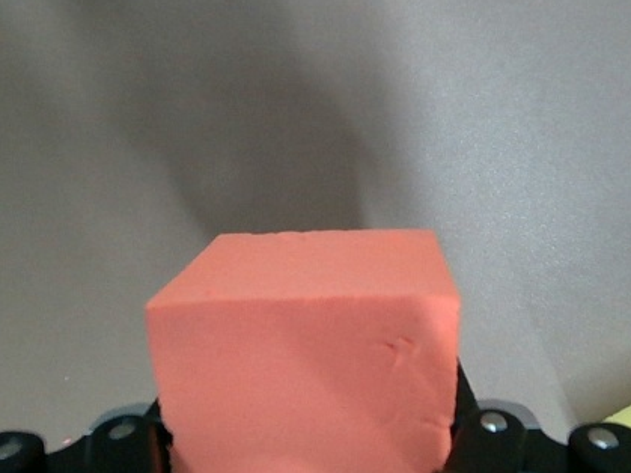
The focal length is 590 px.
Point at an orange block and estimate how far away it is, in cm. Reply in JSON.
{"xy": [304, 347], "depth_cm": 11.0}
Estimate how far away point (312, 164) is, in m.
0.251
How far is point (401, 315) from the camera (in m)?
0.110
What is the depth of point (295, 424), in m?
0.112
